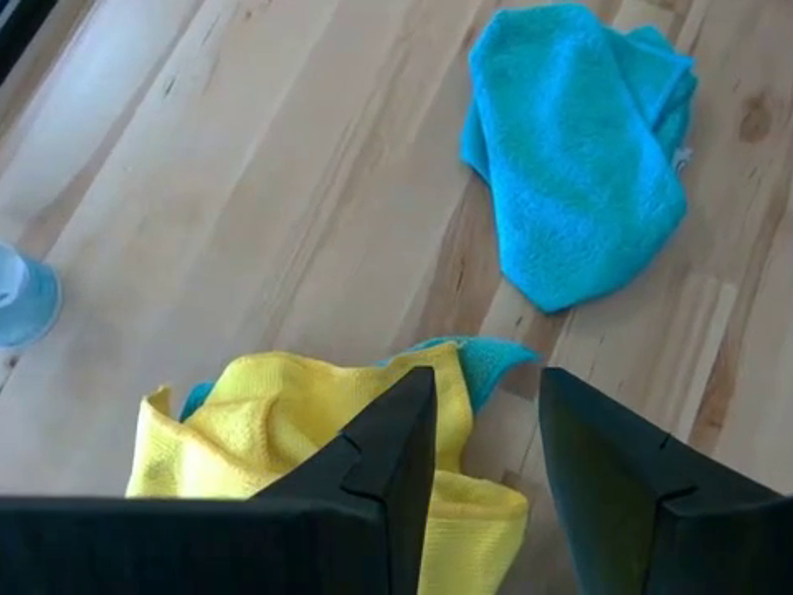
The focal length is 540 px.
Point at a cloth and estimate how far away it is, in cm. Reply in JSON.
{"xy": [579, 116], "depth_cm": 31.8}
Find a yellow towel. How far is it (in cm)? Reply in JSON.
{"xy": [284, 399], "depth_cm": 25.1}
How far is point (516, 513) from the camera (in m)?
0.251
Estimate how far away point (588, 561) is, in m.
0.081
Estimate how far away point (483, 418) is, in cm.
30.7
